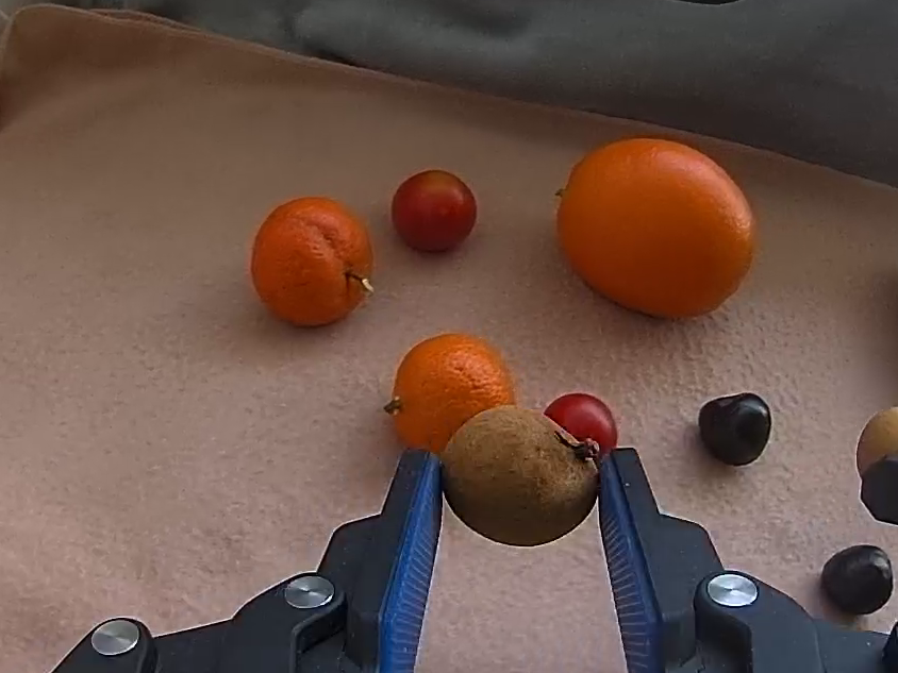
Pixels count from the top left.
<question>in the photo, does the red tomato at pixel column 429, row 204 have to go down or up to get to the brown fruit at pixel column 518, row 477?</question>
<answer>down</answer>
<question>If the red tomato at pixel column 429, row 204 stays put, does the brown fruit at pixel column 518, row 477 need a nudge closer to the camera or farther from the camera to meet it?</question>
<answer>farther</answer>
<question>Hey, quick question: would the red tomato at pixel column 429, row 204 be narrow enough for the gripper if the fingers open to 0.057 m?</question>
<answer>yep</answer>
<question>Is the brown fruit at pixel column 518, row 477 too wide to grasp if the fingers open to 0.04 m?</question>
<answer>nope</answer>
